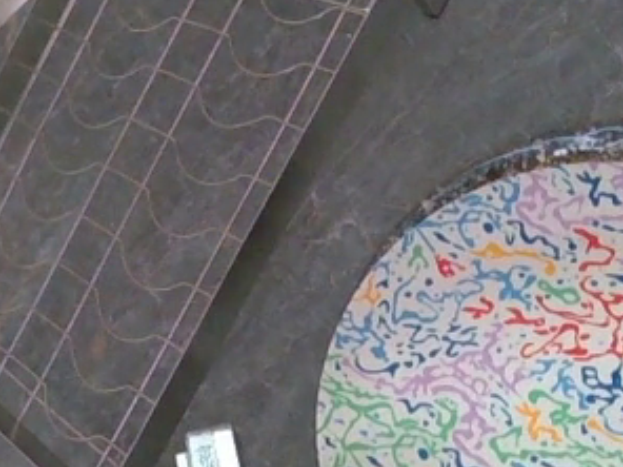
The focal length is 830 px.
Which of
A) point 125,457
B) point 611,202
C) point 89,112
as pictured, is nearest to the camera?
point 611,202

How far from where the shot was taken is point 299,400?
495 millimetres

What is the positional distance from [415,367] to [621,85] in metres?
0.185

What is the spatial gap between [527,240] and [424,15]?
16.9cm

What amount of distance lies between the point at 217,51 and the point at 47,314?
22.2 cm

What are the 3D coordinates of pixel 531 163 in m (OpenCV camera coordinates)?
(0.117, -0.037, 0.462)

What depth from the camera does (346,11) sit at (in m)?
0.523

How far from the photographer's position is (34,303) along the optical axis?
0.590 m

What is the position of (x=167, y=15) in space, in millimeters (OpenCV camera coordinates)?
(-104, -154, 601)

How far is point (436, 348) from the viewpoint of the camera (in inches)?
17.50

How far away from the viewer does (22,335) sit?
1.928 ft

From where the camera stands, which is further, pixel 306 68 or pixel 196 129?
pixel 196 129

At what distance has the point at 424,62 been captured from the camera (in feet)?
1.720

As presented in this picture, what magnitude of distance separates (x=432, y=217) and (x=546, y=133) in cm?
7.7

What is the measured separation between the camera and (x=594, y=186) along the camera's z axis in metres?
0.440

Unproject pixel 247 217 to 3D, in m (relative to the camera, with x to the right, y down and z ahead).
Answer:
(-0.041, -0.009, 0.521)

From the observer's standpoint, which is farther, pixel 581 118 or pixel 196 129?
pixel 196 129

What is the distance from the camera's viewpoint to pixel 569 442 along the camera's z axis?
404mm

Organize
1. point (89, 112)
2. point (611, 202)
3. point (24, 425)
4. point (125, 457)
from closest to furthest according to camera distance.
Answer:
point (611, 202) → point (125, 457) → point (24, 425) → point (89, 112)

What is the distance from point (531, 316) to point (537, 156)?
0.294ft

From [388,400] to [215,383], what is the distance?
0.435ft

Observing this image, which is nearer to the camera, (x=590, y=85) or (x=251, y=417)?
(x=590, y=85)

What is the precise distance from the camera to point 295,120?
52.0 centimetres
